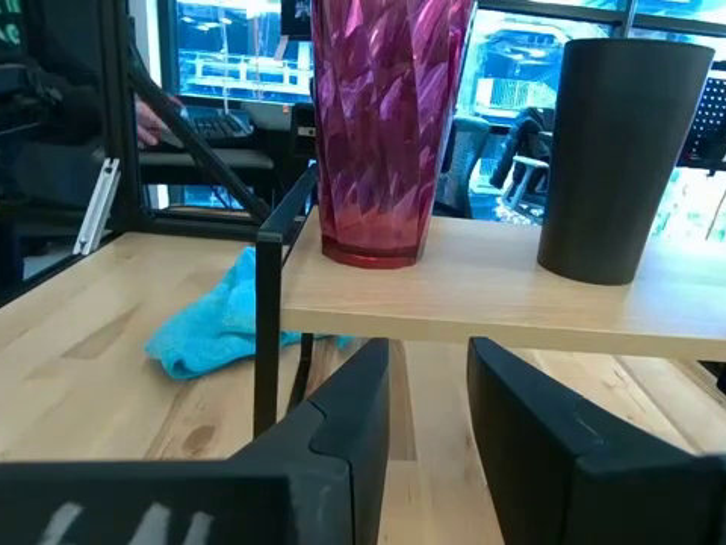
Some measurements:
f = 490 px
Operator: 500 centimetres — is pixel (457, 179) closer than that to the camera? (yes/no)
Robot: yes
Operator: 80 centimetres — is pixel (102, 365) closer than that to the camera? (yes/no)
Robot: yes
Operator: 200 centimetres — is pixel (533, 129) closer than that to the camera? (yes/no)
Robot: no
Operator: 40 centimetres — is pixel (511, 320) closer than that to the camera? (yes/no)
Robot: yes
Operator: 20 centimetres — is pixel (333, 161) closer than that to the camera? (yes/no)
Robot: no
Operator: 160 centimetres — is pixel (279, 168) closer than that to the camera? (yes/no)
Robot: yes
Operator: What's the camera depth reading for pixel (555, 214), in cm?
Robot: 29.0
